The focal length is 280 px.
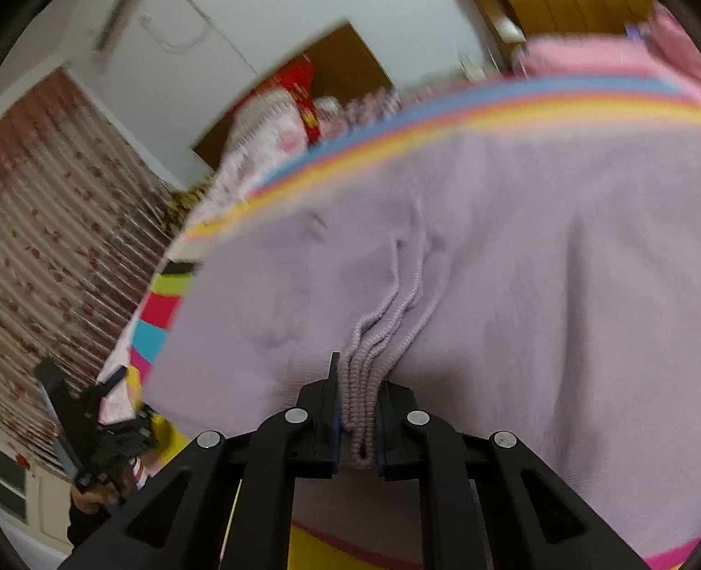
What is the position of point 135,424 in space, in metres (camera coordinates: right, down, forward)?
(-0.203, 0.127, 0.183)

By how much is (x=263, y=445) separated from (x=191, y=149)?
235.6 centimetres

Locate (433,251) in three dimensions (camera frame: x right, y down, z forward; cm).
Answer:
(4.8, -1.9, 15.9)

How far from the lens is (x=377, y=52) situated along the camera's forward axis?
42.08 inches

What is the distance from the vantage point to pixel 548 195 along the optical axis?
13.5 cm

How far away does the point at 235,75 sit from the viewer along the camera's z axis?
1.268m

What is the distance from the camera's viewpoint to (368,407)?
0.330 ft

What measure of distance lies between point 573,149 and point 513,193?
8.9cm

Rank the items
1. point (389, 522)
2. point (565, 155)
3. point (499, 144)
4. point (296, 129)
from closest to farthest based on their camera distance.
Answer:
1. point (389, 522)
2. point (565, 155)
3. point (499, 144)
4. point (296, 129)

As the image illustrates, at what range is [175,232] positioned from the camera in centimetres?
186.9

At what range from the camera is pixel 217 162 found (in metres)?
1.839

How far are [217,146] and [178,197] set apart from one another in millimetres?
501

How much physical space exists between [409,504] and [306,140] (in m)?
1.210

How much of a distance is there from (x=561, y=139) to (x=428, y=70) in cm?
135.5

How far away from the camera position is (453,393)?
0.360 feet

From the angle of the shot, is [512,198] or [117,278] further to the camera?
[117,278]

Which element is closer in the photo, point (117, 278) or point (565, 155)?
point (565, 155)

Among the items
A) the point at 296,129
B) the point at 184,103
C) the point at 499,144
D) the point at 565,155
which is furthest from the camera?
the point at 184,103

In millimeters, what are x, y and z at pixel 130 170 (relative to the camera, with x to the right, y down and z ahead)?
(-1794, -953, 1644)

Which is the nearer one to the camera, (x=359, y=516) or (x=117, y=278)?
(x=359, y=516)

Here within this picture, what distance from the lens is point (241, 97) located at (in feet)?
4.531

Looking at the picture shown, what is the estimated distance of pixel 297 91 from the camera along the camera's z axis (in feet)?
3.625

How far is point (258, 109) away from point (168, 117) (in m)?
1.097
